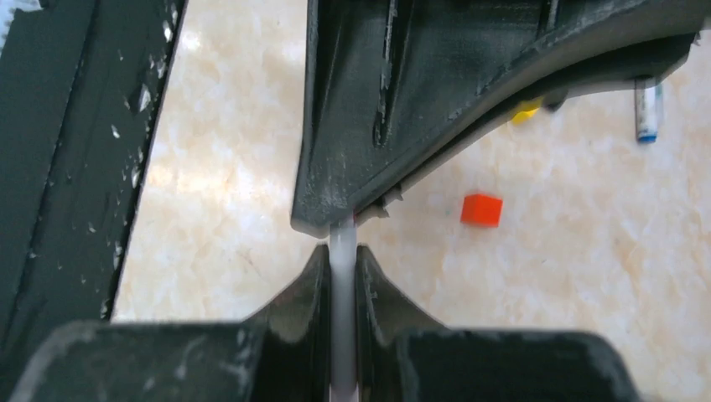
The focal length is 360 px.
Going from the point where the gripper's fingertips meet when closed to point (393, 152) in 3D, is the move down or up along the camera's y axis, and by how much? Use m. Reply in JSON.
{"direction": "up", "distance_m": 0.035}

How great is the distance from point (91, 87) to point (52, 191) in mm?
88

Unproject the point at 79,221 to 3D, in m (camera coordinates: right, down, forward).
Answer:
(-0.217, 0.014, 0.281)

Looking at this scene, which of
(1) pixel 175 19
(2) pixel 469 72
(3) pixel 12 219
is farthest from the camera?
(1) pixel 175 19

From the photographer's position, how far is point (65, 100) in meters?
0.282

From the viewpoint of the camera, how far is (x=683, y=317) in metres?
0.359

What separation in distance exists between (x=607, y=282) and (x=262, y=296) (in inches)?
12.82

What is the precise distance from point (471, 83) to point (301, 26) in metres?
0.275

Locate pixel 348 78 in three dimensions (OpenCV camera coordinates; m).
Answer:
(-0.002, -0.037, 0.107)

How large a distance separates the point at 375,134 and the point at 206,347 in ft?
0.262

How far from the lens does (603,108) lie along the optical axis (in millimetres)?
364

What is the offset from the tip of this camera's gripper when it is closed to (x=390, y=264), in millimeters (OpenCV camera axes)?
(34, 33, 169)

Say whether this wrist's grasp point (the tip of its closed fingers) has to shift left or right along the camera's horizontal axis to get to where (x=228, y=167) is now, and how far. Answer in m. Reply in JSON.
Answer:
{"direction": "left", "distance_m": 0.103}

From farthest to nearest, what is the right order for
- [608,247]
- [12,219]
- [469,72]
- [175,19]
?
[608,247], [175,19], [12,219], [469,72]

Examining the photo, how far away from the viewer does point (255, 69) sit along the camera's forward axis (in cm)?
31.4

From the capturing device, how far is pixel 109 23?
0.294 metres

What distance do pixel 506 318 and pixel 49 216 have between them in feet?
1.284

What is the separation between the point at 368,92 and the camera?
0.104m

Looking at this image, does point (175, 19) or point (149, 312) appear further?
point (175, 19)

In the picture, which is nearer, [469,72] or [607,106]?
[469,72]

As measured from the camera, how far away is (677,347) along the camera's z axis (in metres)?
0.355

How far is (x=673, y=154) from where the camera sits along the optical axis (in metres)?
0.373

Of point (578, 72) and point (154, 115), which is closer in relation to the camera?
point (578, 72)

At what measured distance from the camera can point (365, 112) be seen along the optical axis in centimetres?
10.5

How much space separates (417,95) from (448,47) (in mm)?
15

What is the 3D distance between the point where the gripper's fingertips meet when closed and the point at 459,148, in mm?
61

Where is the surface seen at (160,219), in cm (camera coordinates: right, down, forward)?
(-15.8, 1.3, 29.2)
